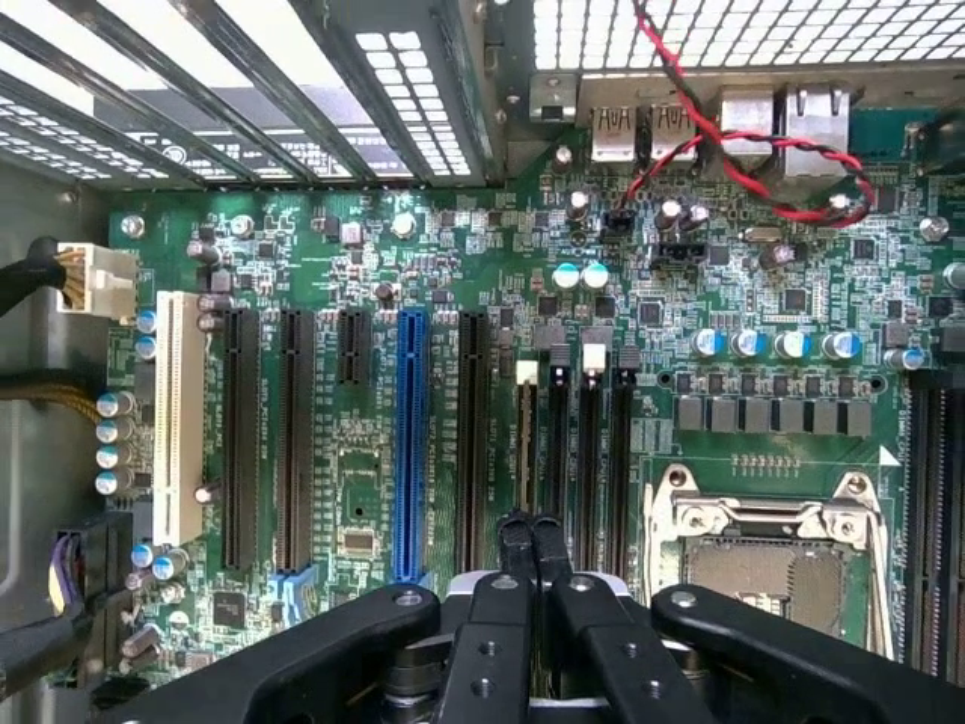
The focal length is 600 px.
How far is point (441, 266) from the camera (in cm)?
20.4
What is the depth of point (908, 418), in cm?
18.8
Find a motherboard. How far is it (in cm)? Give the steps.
Position in the image: (353, 376)
Opposite edges: (108, 418), (908, 388)
Size in pixels = sqrt((908 - 108)^2 + (418 - 388)^2) = 801 px
Real size ≈ 27.1 cm
Distance = focal length * real size / size in pixels = 600 * 27.1 / 801 = 20.3 cm
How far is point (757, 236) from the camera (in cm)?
18.9
